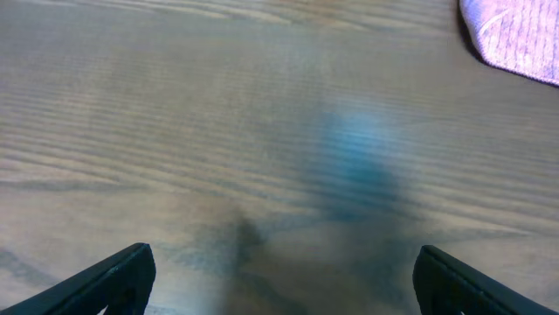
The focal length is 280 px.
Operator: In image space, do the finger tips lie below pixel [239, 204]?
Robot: yes
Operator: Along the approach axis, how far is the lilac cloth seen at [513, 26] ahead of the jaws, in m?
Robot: 0.220
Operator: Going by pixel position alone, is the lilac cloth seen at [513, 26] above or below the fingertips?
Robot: above
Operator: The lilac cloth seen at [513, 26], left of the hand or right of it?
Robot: right
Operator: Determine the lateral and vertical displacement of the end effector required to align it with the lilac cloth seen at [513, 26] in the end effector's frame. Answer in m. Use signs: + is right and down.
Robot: [0.217, -0.067]
